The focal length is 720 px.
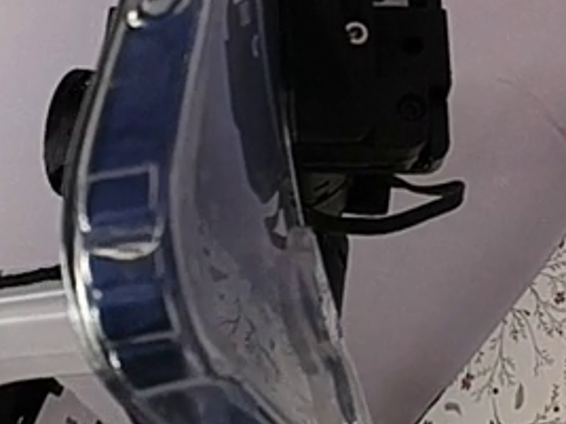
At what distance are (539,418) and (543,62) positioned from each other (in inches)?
13.20

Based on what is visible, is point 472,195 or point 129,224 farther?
point 472,195

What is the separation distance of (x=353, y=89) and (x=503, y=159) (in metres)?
0.543

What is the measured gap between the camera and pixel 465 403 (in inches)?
25.20

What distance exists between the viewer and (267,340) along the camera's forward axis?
73mm

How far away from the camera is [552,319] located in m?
0.591

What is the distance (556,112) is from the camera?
668 millimetres

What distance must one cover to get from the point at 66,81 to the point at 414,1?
0.495 feet

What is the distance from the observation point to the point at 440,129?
7.70 inches

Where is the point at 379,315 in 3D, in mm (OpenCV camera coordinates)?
(96, 105, 722)

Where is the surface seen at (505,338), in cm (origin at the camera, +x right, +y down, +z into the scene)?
(20.4, 12.1, 64.1)

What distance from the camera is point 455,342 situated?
0.740 meters

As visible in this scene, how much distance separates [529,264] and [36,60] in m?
0.524

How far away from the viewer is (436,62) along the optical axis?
0.199 meters

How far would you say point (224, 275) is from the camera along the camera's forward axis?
0.064 meters

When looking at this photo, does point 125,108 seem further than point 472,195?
No

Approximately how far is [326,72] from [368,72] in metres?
0.017

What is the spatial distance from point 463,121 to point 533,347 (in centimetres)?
22.2

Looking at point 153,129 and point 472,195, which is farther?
point 472,195

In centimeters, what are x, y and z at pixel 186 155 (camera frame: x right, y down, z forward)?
(-0.8, -0.4, 5.7)

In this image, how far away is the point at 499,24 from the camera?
2.083 ft
